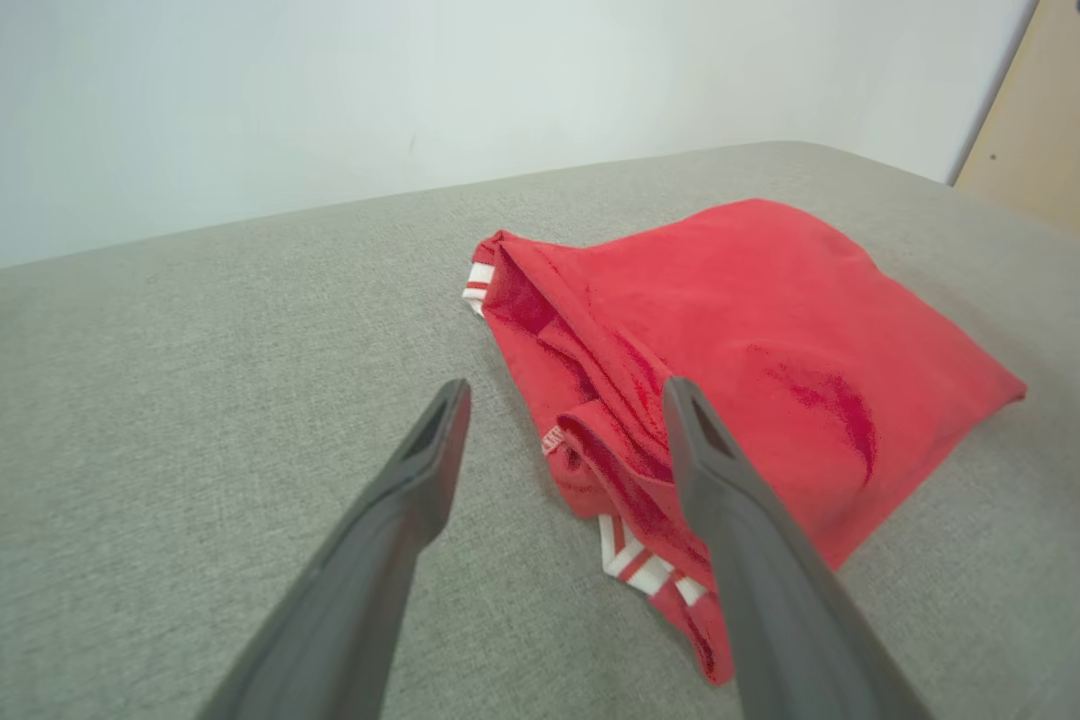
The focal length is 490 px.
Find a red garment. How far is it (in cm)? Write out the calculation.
Location: (733, 298)
Opposite edges: (592, 247), (868, 534)
Size in the image = √((868 − 592)² + (534 − 247)²) = 398 px
Physical size ≈ 15.4 cm
Distance from the camera = focal length × physical size / size in the image = 490 × 15.4 / 398 = 19.0 cm
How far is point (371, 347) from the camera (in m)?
0.223
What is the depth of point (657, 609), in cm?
15.1
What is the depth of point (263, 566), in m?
0.148
